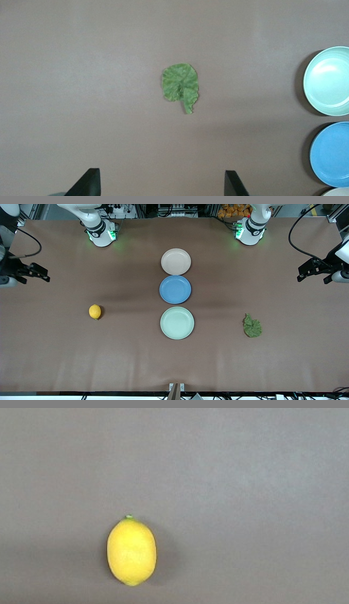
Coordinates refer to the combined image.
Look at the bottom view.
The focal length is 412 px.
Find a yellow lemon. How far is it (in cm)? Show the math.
Pixel: (132, 551)
Edges: (110, 530), (152, 572)
Size in the image = √((152 - 110)² + (572 - 530)²) = 59 px
Actual size ≈ 7.8 cm
Distance from the camera = focal length × actual size / size in the image = 412 × 7.8 / 59 = 54.5 cm
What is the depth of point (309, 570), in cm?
57.0
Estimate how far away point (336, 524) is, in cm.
56.1
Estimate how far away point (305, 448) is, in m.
0.550
